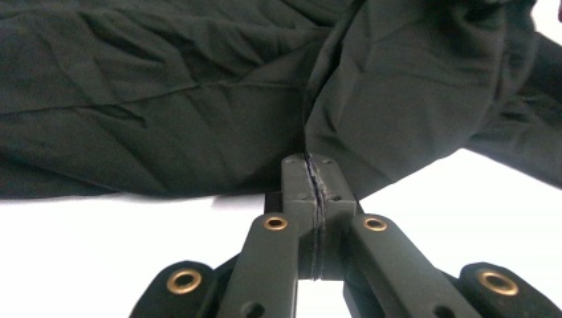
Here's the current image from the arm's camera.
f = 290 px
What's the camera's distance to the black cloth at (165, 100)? 11.5 cm
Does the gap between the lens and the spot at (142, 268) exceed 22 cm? nope
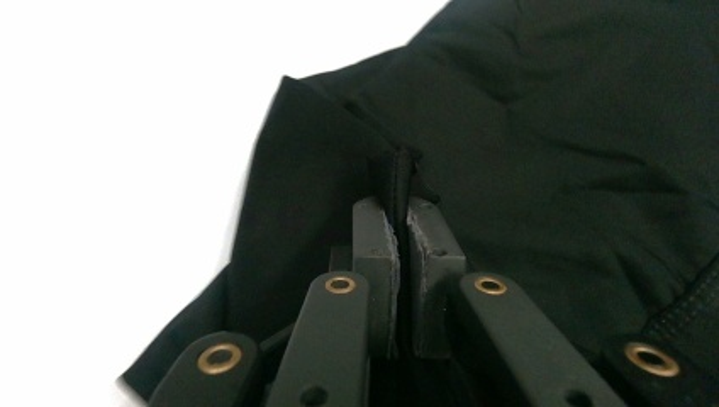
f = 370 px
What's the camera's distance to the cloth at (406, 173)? 11.5 cm
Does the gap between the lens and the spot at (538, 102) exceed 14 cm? yep
